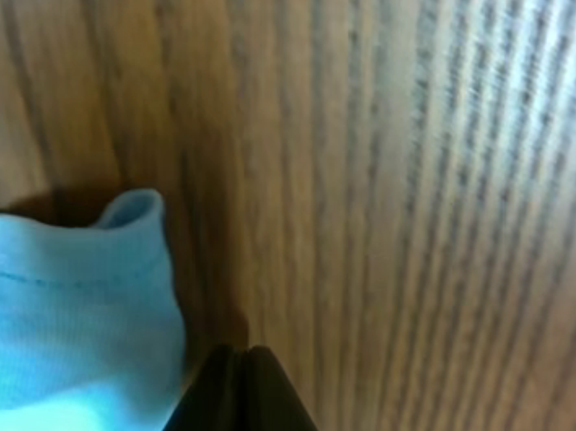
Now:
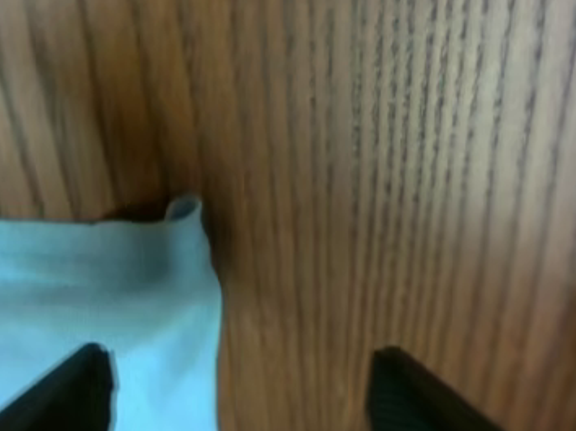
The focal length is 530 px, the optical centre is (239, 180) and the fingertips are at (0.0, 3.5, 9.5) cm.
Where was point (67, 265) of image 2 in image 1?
out of view
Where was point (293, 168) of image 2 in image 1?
[319, 142]
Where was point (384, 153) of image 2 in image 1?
[462, 124]
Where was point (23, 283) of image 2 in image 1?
out of view
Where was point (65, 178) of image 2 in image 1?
out of view
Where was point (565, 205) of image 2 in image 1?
out of view
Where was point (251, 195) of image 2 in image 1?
[253, 182]
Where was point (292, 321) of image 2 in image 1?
[307, 359]
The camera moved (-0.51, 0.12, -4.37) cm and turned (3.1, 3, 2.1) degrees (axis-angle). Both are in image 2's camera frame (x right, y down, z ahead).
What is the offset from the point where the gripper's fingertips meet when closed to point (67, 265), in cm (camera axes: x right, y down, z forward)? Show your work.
Match in image 1: out of view, so can't triangulate
Depth by eye ≈ 13.2 cm
Right of the camera = (x - centre x) * depth / focal length = (67 - 239) * 13.2 / 530 = -4.3 cm
Down from the camera = (y - centre y) * depth / focal length = (265 - 180) * 13.2 / 530 = 2.1 cm
From the fingertips = (right, down, depth) - fingertips = (-4.3, 2.1, 13.2) - (0.0, 3.5, 9.5) = (-4.3, -1.4, 3.7) cm
Between the fingers? no
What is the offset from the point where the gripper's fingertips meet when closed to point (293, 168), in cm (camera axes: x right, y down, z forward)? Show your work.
Match in image 1: (319, 142)
Lens distortion: small
Corrected for the turn = (319, 142) rotated by (-3.1, -3, -2.1) degrees = (290, 169)
Disparity in x = 290 - 293 = -3 px, too small to triangulate
Depth by eye ≈ 12.7 cm
Right of the camera = (x - centre x) * depth / focal length = (293 - 239) * 12.7 / 530 = 1.3 cm
Down from the camera = (y - centre y) * depth / focal length = (168 - 180) * 12.7 / 530 = -0.3 cm
From the fingertips = (right, down, depth) - fingertips = (1.3, -0.3, 12.7) - (0.0, 3.5, 9.5) = (1.3, -3.8, 3.2) cm
Between the fingers? no
